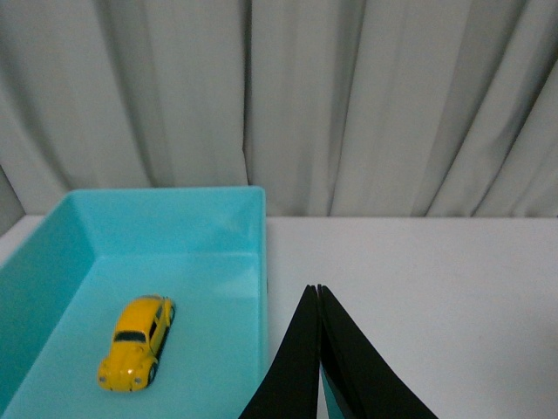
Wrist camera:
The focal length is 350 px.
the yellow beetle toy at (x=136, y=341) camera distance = 32.0 cm
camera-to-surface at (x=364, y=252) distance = 49.1 cm
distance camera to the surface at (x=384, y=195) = 53.1 cm
